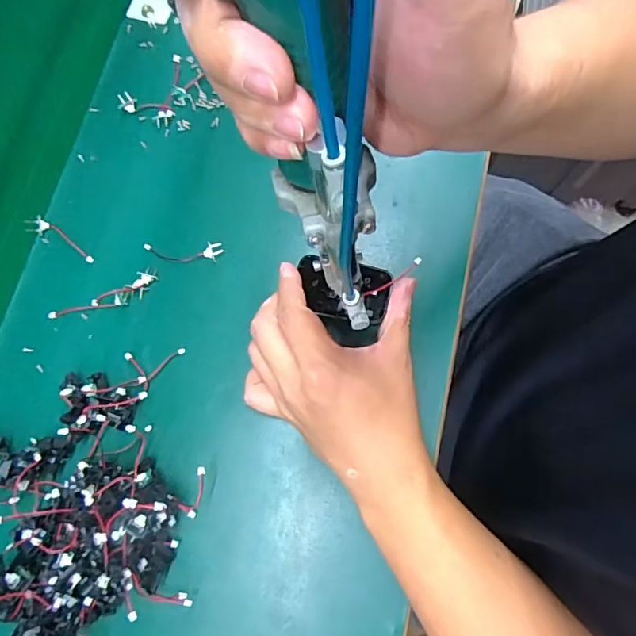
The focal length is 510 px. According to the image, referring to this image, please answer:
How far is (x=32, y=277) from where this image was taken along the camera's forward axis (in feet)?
1.328

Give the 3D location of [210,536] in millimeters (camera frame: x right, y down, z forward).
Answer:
(-76, 154, 358)

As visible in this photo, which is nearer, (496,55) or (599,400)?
(496,55)

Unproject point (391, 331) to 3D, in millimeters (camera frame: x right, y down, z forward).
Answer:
(50, 9, 345)

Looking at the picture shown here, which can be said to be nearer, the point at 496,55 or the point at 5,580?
the point at 496,55

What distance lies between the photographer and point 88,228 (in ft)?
1.357

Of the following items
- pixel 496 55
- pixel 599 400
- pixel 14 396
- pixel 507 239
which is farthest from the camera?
pixel 507 239

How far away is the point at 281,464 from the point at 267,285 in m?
0.139

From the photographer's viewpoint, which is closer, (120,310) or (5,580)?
(5,580)

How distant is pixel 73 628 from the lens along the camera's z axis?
323 mm

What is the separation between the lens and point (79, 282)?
0.402m

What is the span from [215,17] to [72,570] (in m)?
0.321

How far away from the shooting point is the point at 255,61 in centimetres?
14.9

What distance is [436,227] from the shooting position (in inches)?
16.11

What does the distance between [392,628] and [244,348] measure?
0.729 feet

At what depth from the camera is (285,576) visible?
1.158 ft

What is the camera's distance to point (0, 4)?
518mm

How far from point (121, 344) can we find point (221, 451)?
11.2cm

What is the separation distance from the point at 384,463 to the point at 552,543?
10.3 cm

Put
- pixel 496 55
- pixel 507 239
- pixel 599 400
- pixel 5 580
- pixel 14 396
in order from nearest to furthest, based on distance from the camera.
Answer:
1. pixel 496 55
2. pixel 599 400
3. pixel 5 580
4. pixel 14 396
5. pixel 507 239

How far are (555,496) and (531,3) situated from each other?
34.38 inches

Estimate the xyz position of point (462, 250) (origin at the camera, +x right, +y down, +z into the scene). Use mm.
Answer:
(116, -54, 408)

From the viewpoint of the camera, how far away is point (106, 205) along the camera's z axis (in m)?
0.420
